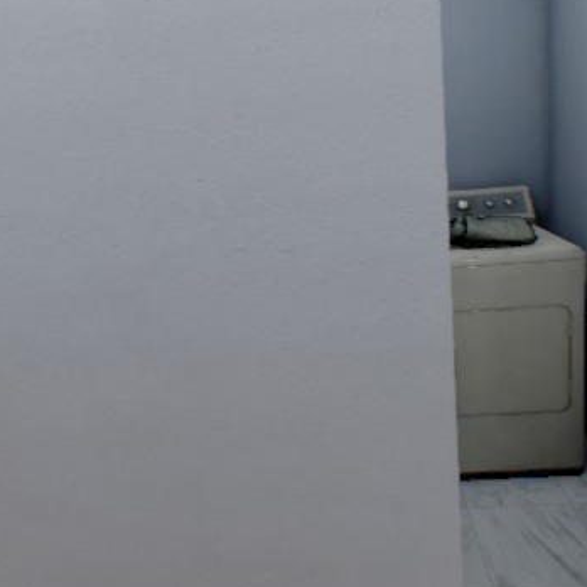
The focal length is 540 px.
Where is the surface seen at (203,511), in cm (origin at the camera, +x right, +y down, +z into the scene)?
(-12, 28, 75)

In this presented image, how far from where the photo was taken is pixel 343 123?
0.58 metres

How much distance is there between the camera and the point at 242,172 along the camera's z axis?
2.01 ft

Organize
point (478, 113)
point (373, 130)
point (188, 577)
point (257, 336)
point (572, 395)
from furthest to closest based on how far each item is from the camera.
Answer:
point (478, 113) → point (572, 395) → point (188, 577) → point (257, 336) → point (373, 130)

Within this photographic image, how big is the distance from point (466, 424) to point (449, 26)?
6.14 feet

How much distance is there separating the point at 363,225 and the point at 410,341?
0.50 ft

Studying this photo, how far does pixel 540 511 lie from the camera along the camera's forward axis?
214 cm

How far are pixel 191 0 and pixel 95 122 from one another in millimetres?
175

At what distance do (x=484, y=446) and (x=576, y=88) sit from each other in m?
1.60

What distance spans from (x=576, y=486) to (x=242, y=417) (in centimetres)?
206

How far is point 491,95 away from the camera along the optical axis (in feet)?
8.48

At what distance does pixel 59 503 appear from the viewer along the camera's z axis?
77 centimetres

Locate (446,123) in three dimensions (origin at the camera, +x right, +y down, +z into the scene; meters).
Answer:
(0.78, -0.88, 2.65)

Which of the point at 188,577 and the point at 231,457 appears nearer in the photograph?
the point at 231,457

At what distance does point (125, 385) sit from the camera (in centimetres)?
71

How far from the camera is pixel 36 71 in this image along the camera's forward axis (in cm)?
60

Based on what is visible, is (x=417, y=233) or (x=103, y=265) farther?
(x=103, y=265)

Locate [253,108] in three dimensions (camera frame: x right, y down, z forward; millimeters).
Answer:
(-44, -210, 589)

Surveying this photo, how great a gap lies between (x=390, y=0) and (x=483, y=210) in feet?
7.27

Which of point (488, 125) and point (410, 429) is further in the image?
point (488, 125)

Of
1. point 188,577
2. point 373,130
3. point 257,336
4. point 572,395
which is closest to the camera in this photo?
point 373,130

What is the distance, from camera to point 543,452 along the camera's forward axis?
2.29m

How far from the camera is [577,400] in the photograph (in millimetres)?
2211
